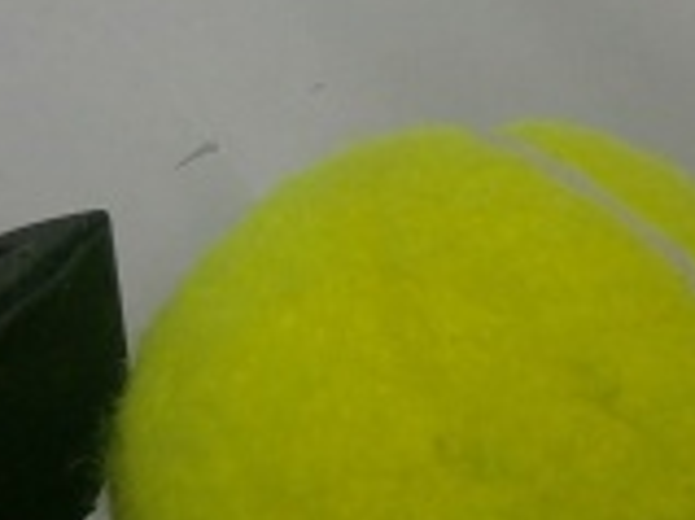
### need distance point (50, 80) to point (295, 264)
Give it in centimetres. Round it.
9 centimetres.

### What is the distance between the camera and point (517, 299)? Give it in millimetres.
61 millimetres.

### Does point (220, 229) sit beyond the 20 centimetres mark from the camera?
No.

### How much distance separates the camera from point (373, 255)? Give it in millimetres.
66 millimetres.

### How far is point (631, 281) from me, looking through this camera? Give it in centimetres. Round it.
6 centimetres.

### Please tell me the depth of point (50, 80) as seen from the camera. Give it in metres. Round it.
0.14 metres.

